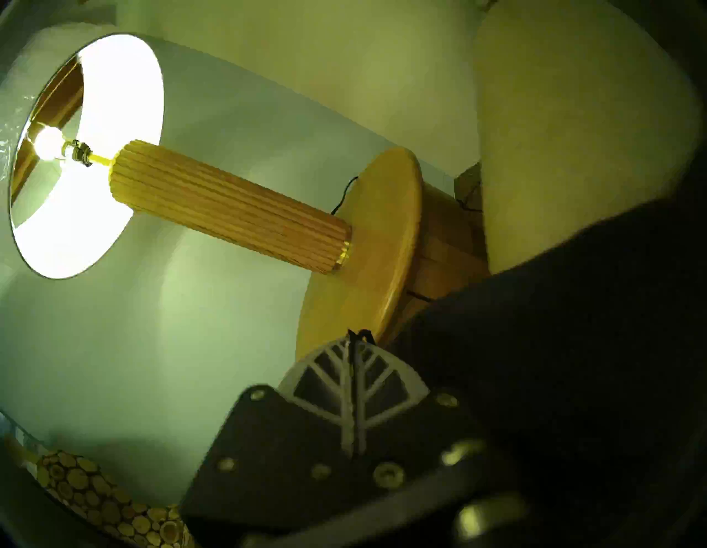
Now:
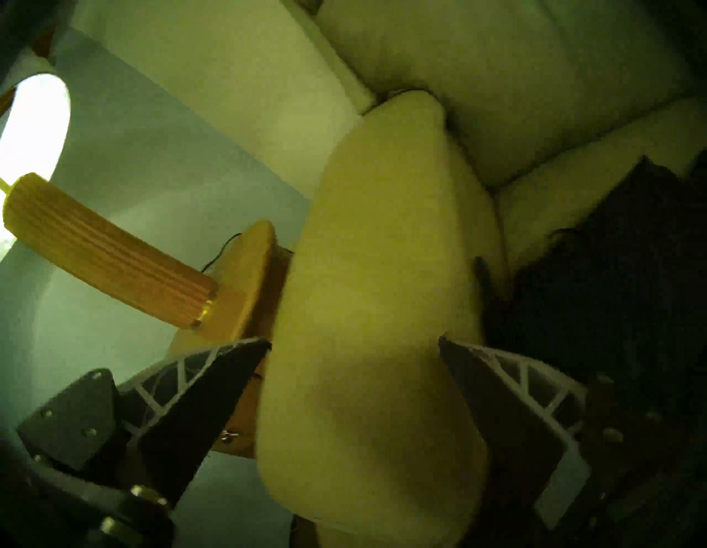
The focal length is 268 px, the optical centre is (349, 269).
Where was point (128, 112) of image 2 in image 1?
[211, 92]
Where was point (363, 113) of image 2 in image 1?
[485, 8]
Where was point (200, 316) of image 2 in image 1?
[340, 259]
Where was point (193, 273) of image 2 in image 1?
[326, 215]
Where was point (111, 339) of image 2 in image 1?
[244, 304]
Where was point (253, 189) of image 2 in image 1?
[347, 144]
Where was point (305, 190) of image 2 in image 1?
[398, 136]
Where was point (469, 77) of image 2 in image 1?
out of view
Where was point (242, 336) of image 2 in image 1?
[415, 251]
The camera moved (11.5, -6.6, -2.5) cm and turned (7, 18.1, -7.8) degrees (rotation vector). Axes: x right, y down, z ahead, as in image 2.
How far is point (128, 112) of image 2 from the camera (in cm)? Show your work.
Match in image 1: (211, 92)
Lens distortion: too large to triangulate
Depth ≈ 82.5 cm
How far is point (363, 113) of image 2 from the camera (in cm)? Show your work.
Match in image 1: (485, 8)
Lens distortion: too large to triangulate
Depth ≈ 42.8 cm
